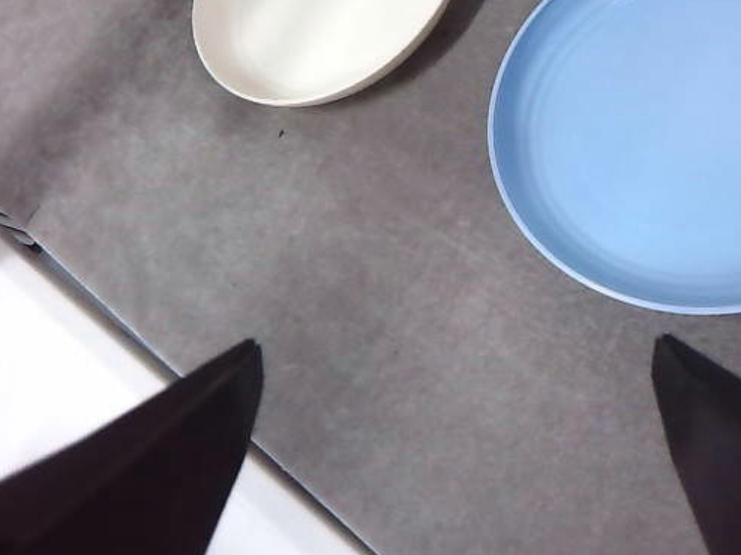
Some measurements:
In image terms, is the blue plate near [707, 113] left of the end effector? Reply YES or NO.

NO

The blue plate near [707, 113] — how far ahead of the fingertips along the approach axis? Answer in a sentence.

The forward offset of the blue plate near [707, 113] from the gripper's fingertips along the tool axis is 220 millimetres.

